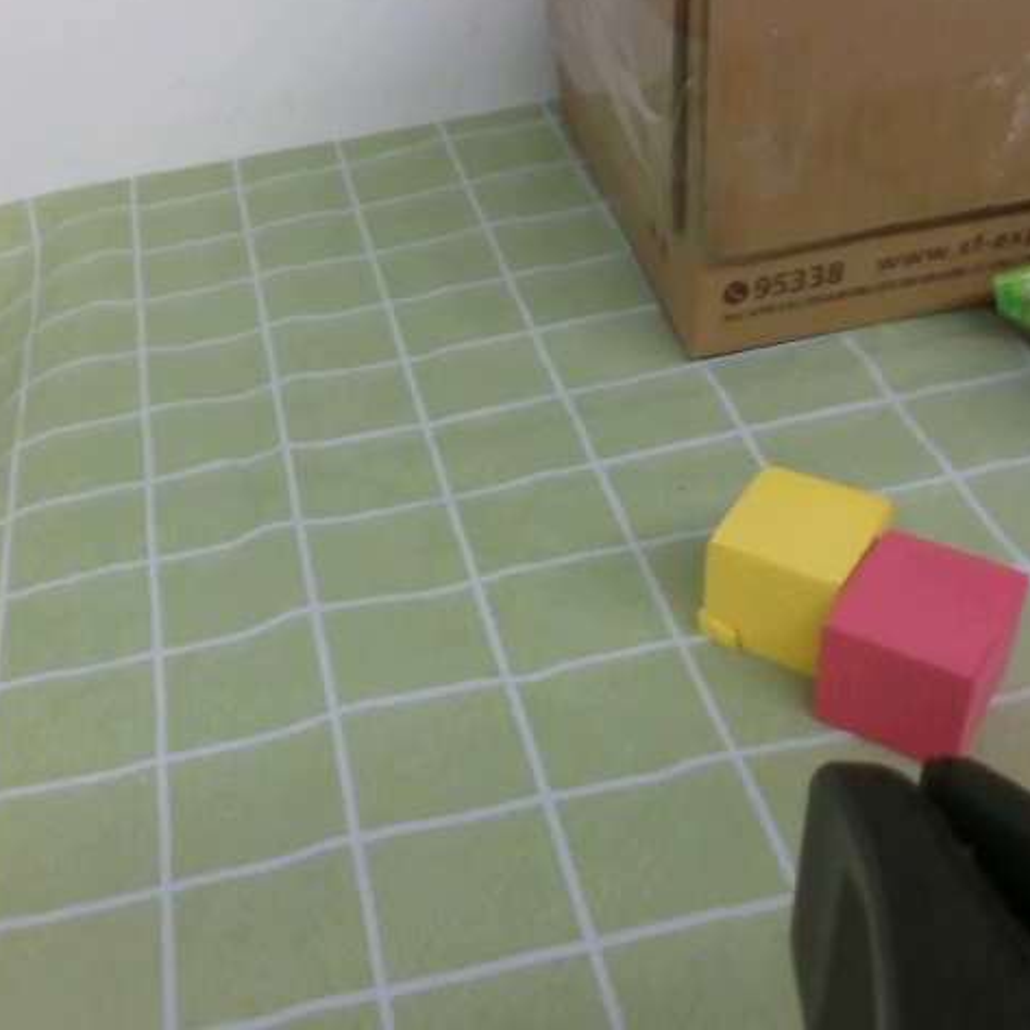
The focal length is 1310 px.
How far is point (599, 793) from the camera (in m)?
0.338
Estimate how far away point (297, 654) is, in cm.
39.0
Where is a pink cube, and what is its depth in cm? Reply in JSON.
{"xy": [924, 617], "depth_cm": 31.8}
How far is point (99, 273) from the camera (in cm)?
58.2
